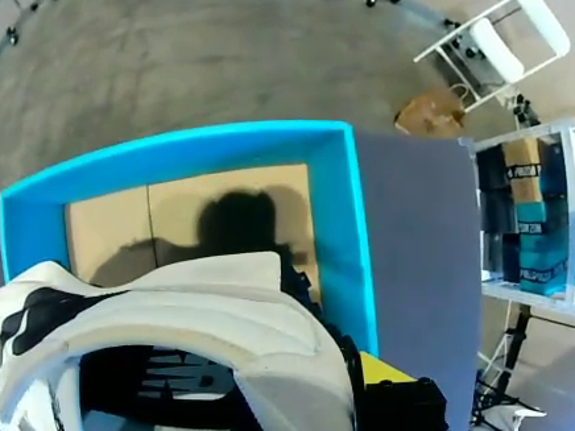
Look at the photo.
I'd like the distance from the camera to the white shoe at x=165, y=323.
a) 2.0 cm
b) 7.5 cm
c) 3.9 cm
b
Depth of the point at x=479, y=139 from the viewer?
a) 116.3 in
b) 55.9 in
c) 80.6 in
b
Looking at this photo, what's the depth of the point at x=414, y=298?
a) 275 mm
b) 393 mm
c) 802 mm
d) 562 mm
b
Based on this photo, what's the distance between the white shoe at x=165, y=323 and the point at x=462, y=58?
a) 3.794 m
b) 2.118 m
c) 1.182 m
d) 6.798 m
b
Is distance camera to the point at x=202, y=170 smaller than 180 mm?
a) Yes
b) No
b
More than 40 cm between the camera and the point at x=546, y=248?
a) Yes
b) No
a
